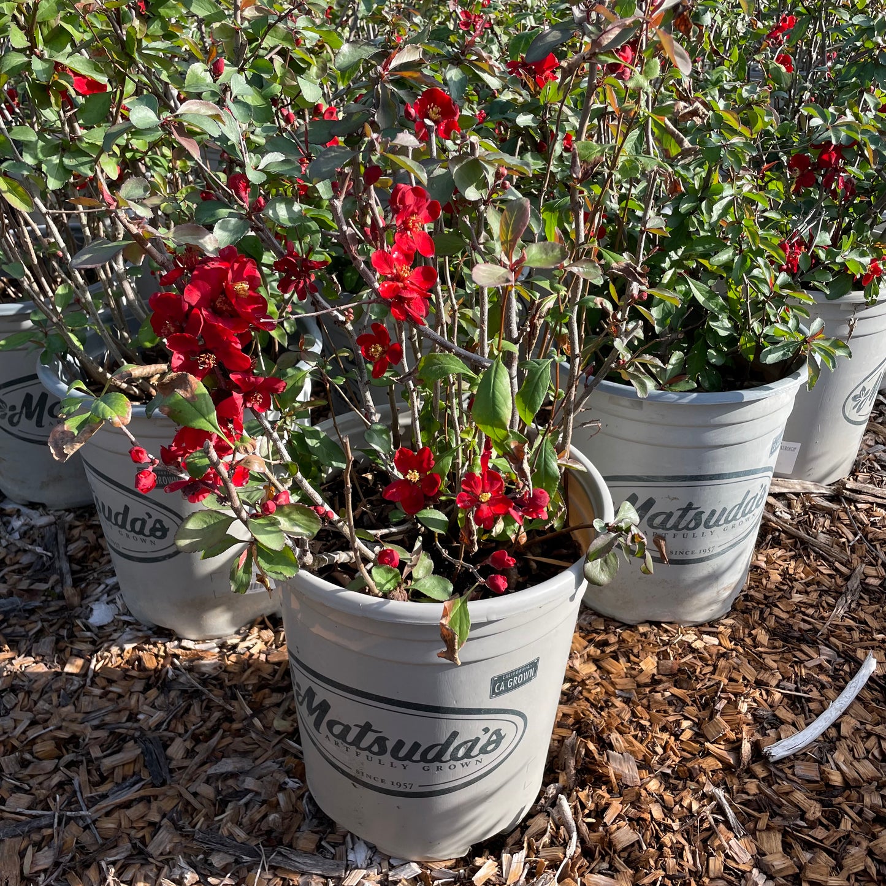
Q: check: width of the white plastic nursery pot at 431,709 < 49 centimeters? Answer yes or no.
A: yes
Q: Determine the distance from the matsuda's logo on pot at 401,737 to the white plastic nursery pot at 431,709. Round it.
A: 5 centimeters
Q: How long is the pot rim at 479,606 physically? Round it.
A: 28 centimeters
